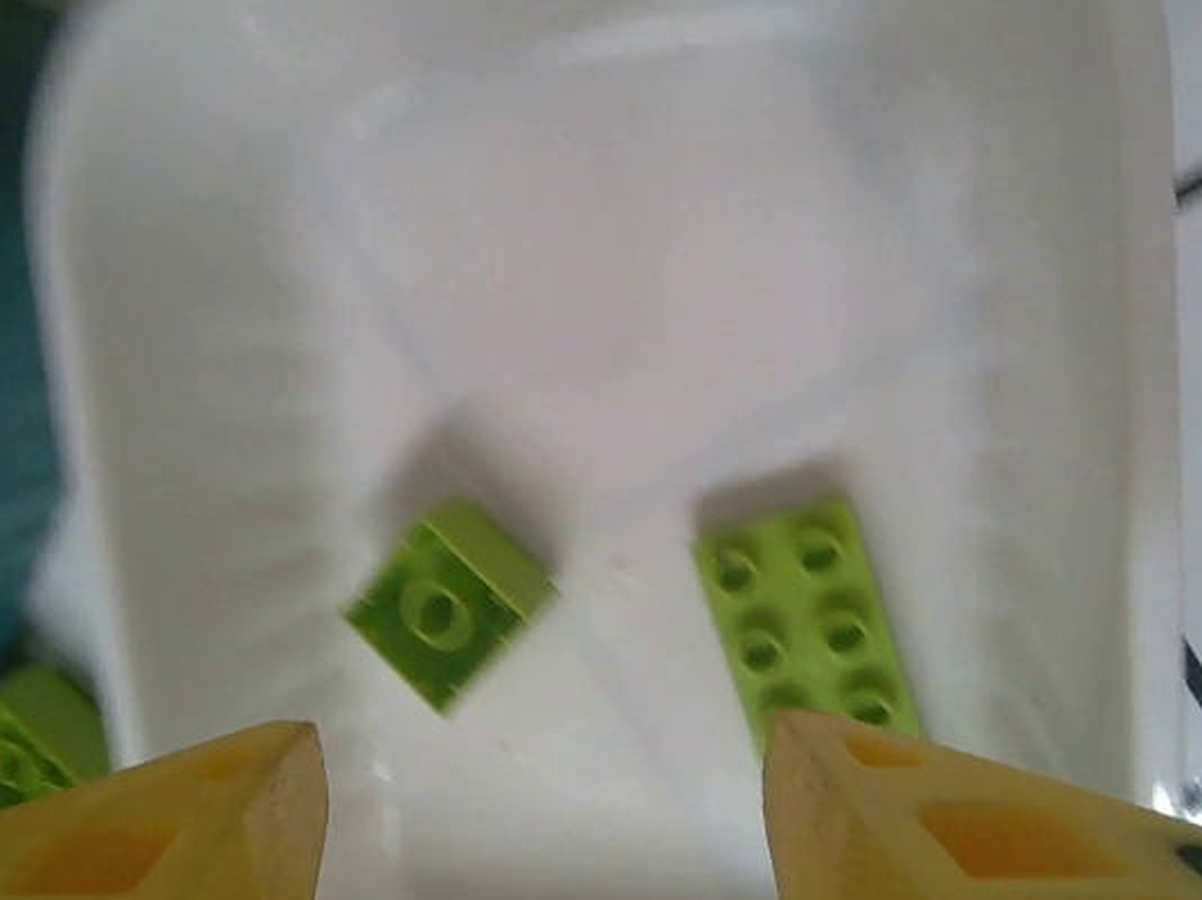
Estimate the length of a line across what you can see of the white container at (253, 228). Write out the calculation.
True span ≈ 19.7 cm
Opposite edges: (66, 427), (1176, 427)
Span in the image = 1176 - 66 = 1110 px
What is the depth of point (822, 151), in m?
0.17
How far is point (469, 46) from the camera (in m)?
0.19
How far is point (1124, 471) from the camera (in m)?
0.16
